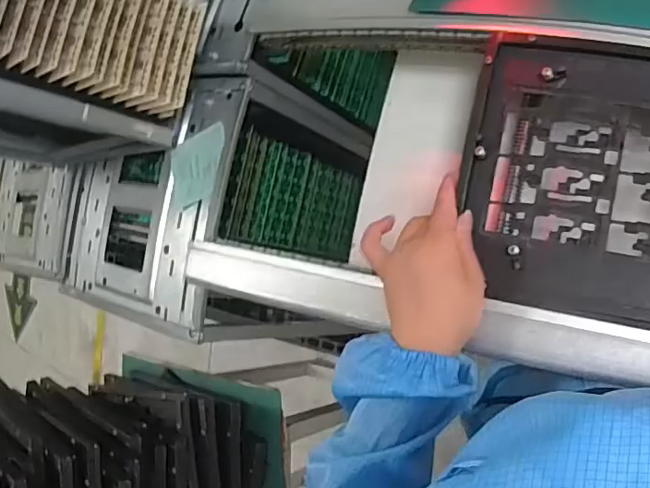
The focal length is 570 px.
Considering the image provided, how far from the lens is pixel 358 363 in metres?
0.432

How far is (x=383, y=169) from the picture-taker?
2.140 ft

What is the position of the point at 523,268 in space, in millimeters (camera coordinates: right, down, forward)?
(164, 20, 449)

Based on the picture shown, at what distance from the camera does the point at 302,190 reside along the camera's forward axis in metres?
0.961

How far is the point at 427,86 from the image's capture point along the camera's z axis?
0.623 m

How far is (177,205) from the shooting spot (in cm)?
73.2

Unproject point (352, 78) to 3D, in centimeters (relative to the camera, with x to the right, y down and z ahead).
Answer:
(3.3, -27.6, 93.9)

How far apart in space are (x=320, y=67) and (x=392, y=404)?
577 millimetres

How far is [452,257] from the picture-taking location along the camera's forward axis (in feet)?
1.424

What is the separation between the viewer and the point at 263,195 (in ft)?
2.889

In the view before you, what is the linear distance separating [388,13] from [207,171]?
0.976ft

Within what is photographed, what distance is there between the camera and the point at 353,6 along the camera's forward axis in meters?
0.581

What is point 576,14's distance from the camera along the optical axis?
453 mm

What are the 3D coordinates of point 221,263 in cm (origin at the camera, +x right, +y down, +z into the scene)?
(-12.2, 2.0, 65.1)
